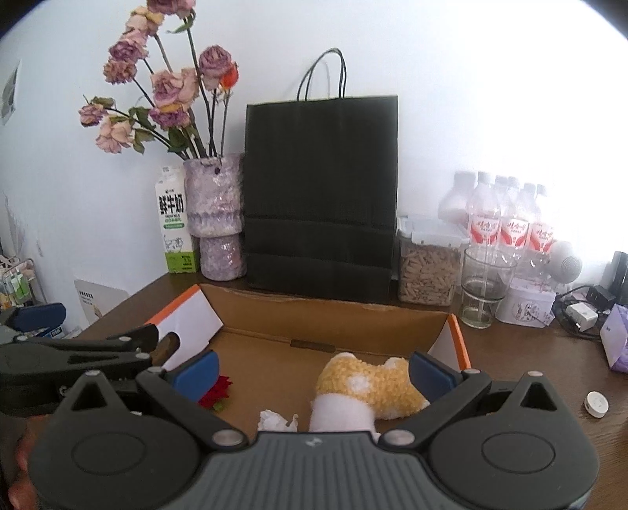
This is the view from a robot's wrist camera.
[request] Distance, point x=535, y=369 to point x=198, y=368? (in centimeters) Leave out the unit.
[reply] 40.6
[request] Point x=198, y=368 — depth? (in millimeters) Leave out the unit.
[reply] 108
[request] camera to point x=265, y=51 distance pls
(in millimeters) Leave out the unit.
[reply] 441
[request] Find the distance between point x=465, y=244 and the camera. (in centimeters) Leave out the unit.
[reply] 41.1
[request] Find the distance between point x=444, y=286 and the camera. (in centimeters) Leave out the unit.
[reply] 44.4
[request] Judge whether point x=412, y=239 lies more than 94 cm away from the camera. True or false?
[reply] False
